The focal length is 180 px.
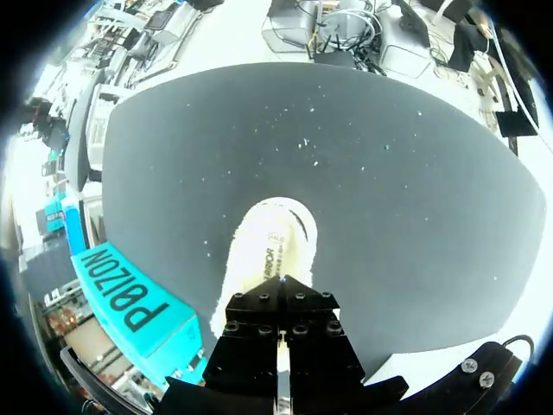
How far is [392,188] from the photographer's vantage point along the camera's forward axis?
0.538ft

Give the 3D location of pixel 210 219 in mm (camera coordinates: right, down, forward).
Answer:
(-94, 9, 228)

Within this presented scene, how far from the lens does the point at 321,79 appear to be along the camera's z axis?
0.159 metres

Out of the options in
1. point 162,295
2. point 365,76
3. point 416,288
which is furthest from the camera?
point 162,295

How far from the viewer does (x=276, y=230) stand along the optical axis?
174mm

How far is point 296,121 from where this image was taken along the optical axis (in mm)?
176

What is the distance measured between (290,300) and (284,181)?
0.437ft

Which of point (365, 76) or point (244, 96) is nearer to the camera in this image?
point (365, 76)

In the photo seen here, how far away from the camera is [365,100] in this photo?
0.153m

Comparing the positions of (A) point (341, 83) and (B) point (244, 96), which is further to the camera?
(B) point (244, 96)

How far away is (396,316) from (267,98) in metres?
0.326

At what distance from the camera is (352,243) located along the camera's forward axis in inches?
7.33

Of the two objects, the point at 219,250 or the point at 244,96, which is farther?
the point at 219,250

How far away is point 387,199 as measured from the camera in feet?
0.550

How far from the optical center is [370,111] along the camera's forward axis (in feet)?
0.505

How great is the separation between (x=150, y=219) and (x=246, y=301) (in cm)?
28.8

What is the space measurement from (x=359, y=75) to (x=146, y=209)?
1.260 ft

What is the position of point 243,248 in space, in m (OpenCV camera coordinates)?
(-0.035, 0.033, 0.163)

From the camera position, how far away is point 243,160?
200 millimetres

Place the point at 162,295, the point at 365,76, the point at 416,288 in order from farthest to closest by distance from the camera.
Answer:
the point at 162,295 > the point at 416,288 > the point at 365,76

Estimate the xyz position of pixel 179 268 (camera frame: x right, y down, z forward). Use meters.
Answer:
(-0.176, 0.096, 0.268)

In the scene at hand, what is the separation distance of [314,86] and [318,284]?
0.230 meters

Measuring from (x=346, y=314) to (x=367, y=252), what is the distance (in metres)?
0.093
